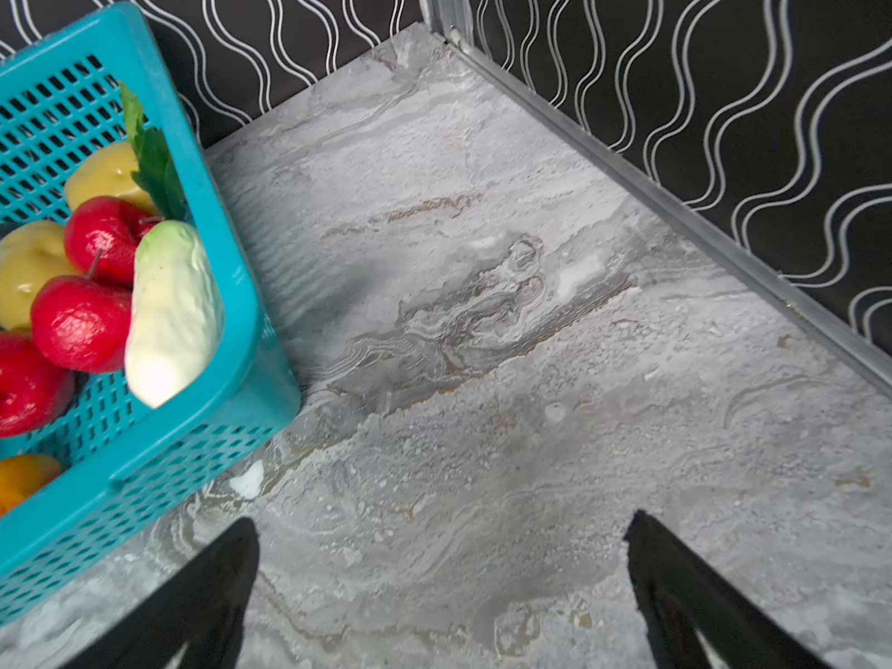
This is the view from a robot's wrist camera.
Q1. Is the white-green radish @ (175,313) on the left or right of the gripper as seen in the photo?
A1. left

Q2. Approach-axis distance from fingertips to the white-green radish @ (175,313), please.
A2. 0.138 meters

